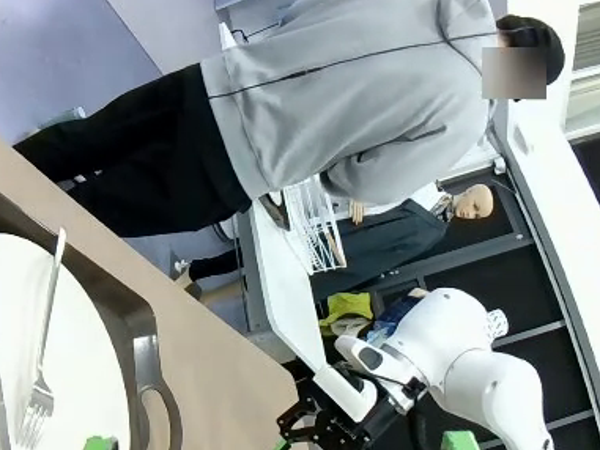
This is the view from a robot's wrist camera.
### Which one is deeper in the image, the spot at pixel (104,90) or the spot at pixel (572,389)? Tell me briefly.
Probably the spot at pixel (572,389).

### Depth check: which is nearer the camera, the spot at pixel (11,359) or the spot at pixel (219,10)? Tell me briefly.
Pretty sure it's the spot at pixel (11,359).

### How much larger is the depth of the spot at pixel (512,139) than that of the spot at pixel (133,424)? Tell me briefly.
3.61 m behind.

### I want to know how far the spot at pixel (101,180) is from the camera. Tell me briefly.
Looks like 1.15 m.

